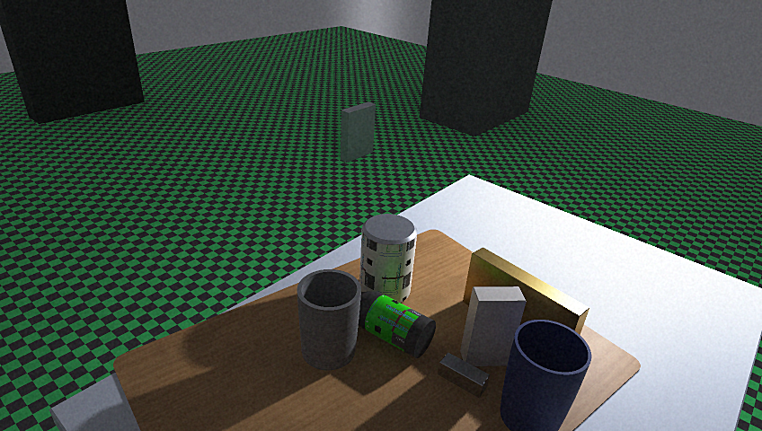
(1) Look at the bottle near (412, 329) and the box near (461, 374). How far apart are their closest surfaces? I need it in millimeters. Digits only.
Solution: 30
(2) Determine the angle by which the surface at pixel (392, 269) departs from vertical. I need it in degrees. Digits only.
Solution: 0
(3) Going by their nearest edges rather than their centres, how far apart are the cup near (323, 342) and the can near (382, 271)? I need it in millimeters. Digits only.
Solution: 64
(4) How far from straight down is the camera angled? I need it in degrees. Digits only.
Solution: 59
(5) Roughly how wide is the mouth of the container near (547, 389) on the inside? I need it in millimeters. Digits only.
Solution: 68
